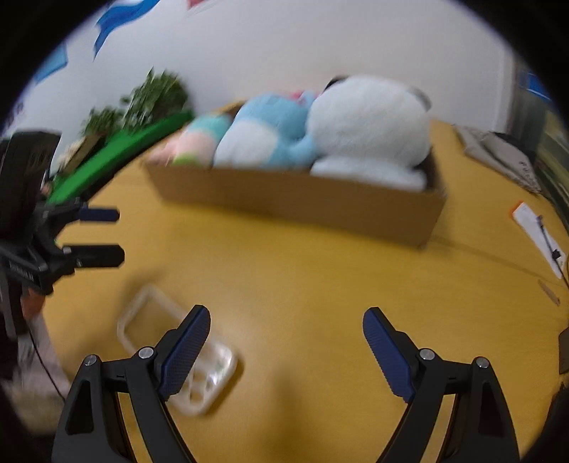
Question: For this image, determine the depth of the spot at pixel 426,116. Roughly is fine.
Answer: About 7 inches

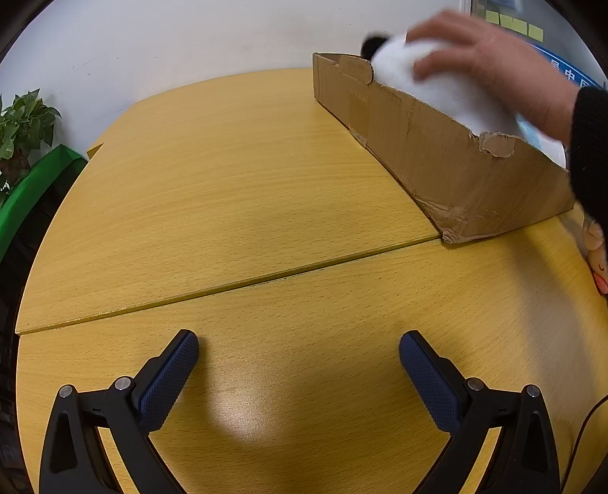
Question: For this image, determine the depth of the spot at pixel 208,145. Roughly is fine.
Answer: About 9 inches

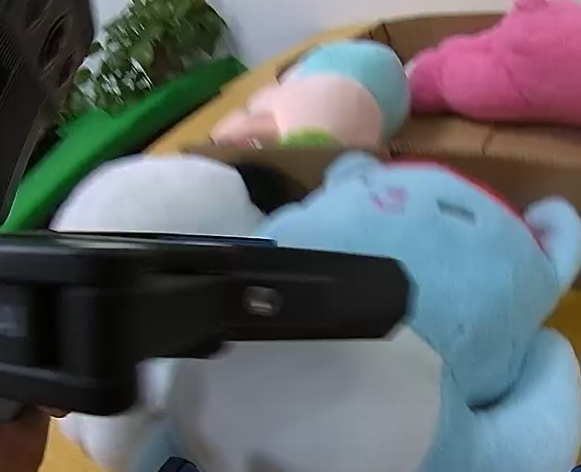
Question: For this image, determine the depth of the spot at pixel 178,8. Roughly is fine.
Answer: About 44 inches

